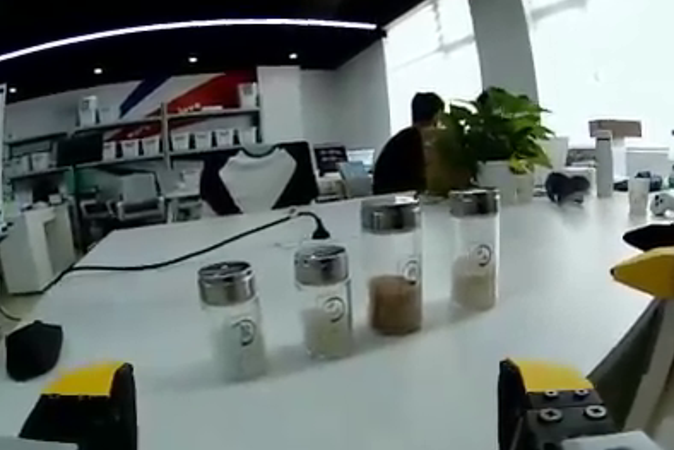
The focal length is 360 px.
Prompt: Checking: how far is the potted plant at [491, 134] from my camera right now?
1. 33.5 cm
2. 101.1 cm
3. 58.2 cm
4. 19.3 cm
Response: 2

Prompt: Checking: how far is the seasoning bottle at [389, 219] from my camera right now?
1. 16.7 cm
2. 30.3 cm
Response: 2

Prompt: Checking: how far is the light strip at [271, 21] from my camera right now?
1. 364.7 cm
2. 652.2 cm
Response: 1

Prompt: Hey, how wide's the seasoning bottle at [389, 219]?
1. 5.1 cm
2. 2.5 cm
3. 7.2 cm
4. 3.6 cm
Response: 1

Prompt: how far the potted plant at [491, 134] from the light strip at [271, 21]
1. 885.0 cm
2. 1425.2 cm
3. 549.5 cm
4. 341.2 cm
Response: 4

